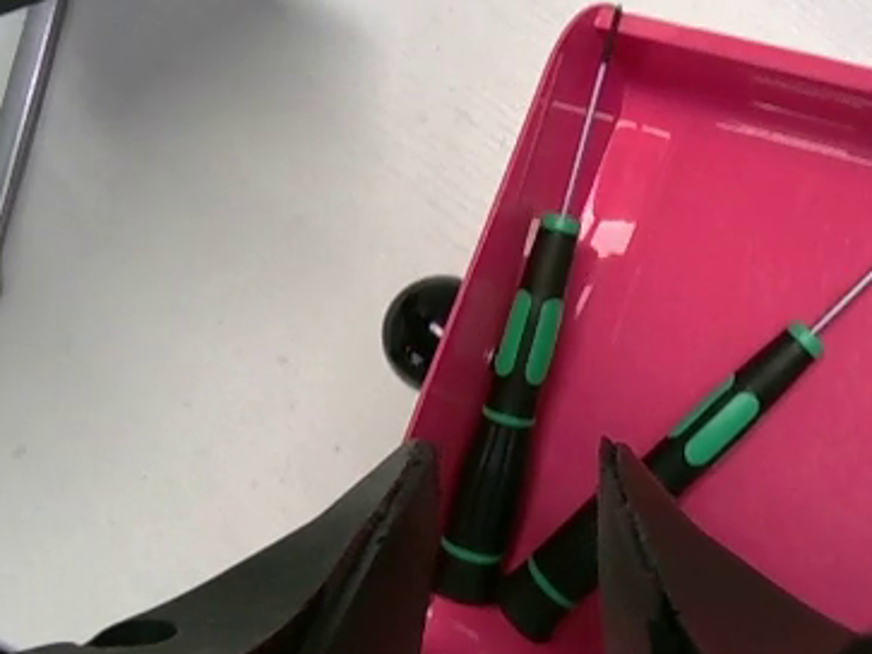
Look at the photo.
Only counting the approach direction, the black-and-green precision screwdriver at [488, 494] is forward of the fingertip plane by 3.7 cm.
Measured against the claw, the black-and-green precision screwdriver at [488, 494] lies left.
